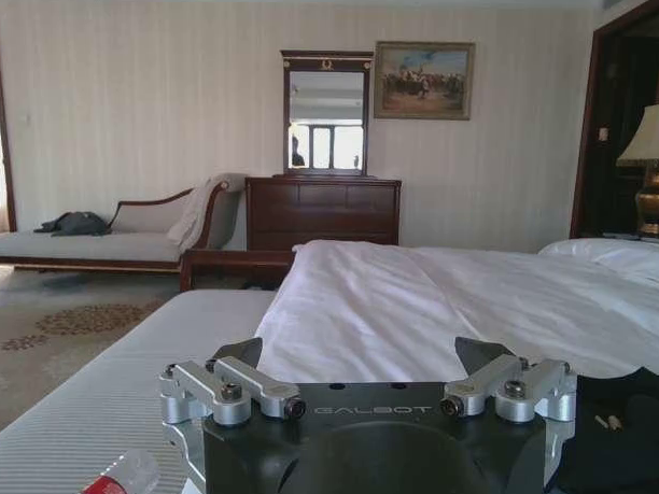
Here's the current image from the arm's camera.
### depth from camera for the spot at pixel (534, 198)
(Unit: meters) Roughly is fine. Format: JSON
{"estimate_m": 3.62}

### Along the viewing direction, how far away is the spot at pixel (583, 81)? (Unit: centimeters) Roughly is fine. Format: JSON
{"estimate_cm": 345}

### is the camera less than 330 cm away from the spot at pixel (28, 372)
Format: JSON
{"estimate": true}

